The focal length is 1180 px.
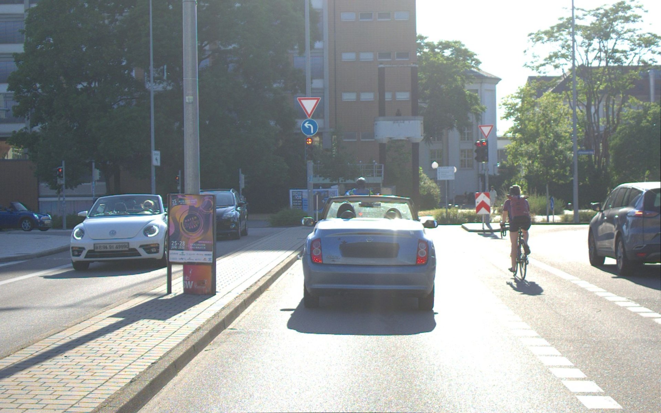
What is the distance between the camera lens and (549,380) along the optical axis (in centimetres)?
943

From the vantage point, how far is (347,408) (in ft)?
26.5

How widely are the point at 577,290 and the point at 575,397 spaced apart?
9.20 m

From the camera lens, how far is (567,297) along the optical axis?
16.6 metres

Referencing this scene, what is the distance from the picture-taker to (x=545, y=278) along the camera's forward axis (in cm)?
2006

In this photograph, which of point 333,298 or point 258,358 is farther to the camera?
point 333,298

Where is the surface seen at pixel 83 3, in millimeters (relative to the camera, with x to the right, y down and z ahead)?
(-16382, -13247, 79047)

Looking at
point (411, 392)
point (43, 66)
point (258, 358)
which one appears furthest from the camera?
point (43, 66)

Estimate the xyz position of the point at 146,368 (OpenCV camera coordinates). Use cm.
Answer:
(-138, 125, 896)

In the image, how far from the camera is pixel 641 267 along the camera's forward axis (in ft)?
67.3

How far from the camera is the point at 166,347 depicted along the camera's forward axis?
33.5ft

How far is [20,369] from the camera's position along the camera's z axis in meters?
8.83

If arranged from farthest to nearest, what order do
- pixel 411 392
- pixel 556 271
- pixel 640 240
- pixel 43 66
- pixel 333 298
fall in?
pixel 43 66, pixel 556 271, pixel 640 240, pixel 333 298, pixel 411 392

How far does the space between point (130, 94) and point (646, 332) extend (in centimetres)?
6818

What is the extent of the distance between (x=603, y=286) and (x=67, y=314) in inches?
342

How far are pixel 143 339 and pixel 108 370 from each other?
1.75 meters

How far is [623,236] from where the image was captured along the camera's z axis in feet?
70.6

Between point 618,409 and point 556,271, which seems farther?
point 556,271

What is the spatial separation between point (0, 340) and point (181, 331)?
6.09 feet

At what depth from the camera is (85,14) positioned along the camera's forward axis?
7856 cm

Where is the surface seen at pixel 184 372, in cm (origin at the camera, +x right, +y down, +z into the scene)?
(-113, 134, 932)

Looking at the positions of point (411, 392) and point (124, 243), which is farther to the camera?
point (124, 243)

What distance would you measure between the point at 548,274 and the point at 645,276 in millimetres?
1667
